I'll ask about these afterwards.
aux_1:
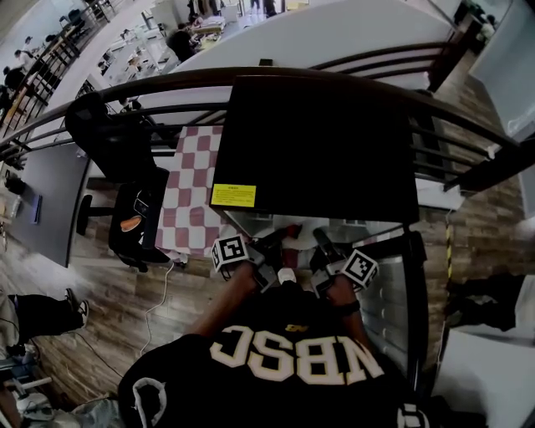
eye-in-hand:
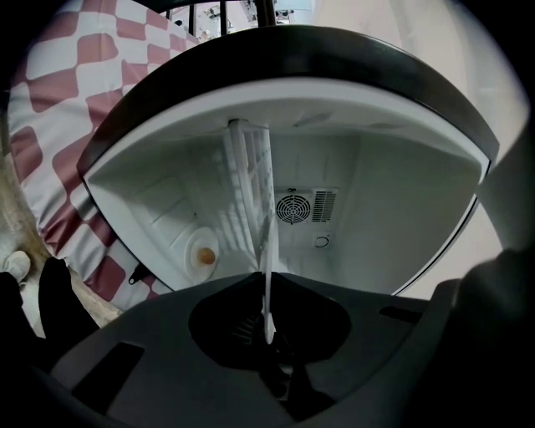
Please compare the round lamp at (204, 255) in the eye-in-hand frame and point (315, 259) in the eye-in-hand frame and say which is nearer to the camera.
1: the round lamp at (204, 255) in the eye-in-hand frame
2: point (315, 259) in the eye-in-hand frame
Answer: 1: the round lamp at (204, 255) in the eye-in-hand frame
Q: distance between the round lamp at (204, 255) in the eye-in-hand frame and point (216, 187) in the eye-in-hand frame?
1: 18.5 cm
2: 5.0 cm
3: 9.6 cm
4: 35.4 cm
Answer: 1: 18.5 cm
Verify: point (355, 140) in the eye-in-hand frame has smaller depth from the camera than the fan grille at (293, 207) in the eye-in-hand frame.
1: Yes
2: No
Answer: 1: Yes
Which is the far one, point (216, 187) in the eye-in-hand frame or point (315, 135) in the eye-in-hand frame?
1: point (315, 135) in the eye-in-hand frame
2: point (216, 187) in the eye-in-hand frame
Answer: 2: point (216, 187) in the eye-in-hand frame
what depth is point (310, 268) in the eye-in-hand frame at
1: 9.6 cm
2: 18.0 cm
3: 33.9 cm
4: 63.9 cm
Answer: 3: 33.9 cm
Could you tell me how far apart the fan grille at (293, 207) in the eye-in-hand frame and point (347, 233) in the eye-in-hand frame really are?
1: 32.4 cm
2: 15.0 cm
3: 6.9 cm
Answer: 2: 15.0 cm
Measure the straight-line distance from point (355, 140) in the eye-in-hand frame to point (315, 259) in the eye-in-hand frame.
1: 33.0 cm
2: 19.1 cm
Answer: 1: 33.0 cm
